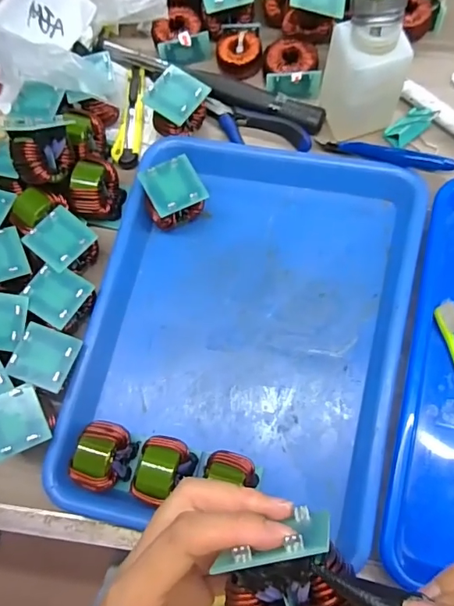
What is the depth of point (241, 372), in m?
0.34
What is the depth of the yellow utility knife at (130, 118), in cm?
43.9
